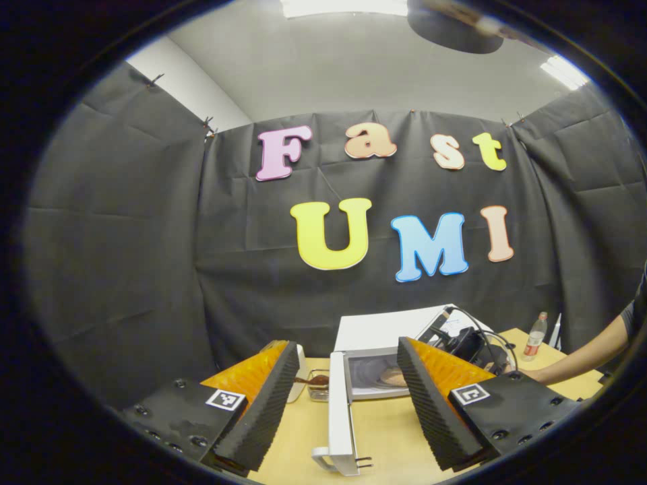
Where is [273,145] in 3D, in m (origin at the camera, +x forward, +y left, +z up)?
(0.985, 0.264, 0.561)

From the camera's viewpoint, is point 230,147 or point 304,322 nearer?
point 304,322

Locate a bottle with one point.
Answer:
(536,336)

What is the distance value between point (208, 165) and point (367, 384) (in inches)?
51.34

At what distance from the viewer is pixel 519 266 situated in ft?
2.420

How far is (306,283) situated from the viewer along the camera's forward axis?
856 millimetres

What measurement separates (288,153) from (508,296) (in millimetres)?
1368

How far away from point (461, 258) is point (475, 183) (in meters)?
0.426

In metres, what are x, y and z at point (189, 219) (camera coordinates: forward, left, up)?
(0.873, 0.640, 0.126)

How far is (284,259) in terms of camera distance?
87.4 centimetres

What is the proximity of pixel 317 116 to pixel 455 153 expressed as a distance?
2.467 feet

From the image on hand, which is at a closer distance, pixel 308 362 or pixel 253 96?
pixel 308 362

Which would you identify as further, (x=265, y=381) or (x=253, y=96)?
(x=253, y=96)

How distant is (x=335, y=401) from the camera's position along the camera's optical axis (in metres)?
0.273

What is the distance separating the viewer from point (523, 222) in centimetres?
74.5

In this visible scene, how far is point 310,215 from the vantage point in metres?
0.891

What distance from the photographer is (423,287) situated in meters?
0.816

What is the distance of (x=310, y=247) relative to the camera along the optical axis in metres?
0.877
